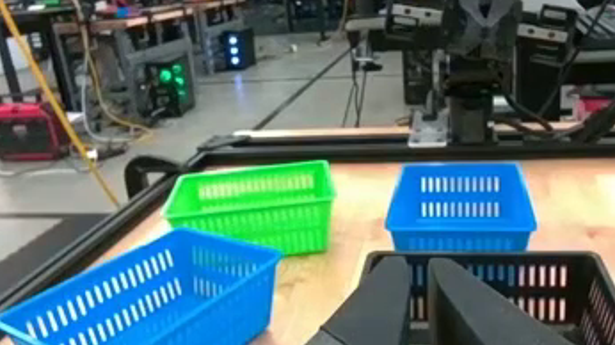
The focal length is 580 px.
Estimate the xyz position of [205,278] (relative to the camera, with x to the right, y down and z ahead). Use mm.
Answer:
(-79, 83, 458)

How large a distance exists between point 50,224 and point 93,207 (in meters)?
0.257

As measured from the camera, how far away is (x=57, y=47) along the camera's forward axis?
4321mm

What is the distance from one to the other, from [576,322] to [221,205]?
0.359m

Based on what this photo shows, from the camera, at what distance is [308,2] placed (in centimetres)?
496.1

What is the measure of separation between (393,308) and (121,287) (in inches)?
15.04

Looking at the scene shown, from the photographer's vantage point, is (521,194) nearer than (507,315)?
No

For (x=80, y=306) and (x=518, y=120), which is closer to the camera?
(x=80, y=306)

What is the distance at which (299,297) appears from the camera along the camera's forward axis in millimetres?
454

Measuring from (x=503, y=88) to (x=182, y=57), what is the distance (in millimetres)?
4664

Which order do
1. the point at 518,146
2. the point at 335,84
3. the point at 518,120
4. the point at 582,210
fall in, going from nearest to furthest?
the point at 582,210, the point at 518,146, the point at 518,120, the point at 335,84

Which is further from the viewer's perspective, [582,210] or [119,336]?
[582,210]

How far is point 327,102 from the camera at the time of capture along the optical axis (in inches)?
170.62

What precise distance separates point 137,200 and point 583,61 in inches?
31.52

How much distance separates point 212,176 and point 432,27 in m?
0.265

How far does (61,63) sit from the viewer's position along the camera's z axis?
4.460 meters

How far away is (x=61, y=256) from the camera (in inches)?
21.22

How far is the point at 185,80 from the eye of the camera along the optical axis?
5074 mm

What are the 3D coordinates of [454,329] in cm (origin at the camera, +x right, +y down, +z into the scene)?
(2.2, 2.3, 8.3)

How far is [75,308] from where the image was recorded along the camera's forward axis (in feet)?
1.311

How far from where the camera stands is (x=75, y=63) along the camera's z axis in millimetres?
4723

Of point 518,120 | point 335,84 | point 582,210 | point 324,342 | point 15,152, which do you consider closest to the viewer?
point 324,342

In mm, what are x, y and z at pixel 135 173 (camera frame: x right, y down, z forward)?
(-213, 2, 748)
